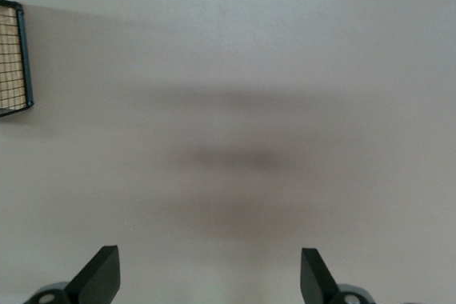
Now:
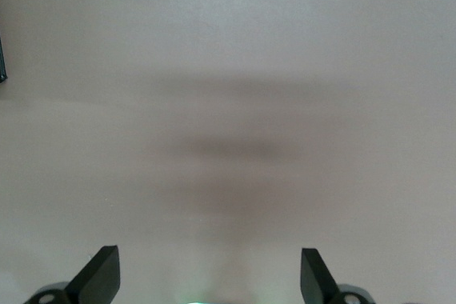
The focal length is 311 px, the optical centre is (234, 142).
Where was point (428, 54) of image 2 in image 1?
[449, 79]
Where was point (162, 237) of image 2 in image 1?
[181, 261]
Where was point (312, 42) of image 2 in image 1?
[333, 69]
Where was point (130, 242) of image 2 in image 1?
[148, 266]
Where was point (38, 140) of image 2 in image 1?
[61, 164]
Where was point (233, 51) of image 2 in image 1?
[255, 78]
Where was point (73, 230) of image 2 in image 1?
[91, 254]
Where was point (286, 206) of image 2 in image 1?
[305, 231]
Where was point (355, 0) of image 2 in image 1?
[376, 28]
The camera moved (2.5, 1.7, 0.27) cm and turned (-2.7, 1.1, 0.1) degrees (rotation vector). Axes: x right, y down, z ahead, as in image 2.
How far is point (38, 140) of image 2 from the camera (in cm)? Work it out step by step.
Same point in image 1: (61, 164)
Lens distortion: small
Corrected for the turn = (61, 164) rotated by (2.7, -1.1, -0.1) degrees = (54, 150)
Shift in x = 54 - 38 = 16 px
Pixels from centre = 54 - 234 = -180 px
Depth = (focal length · move right - pixels from centre · move ahead) / shift = (311 · 2.5 - (-180) · 0.27) / 16 = (777.5 - (-48.6)) / 16 = 826.1 / 16 = 51.6 cm
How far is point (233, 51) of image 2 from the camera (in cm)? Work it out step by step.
Same point in image 1: (255, 78)
Lens distortion: small
Corrected for the turn = (255, 78) rotated by (2.7, -1.1, -0.1) degrees = (249, 63)
Shift in x = 249 - 233 = 16 px
Pixels from centre = 249 - 234 = 15 px
Depth = (focal length · move right - pixels from centre · move ahead) / shift = (311 · 2.5 - 15 · 0.27) / 16 = (777.5 - 4.05) / 16 = 773.45 / 16 = 48.3 cm
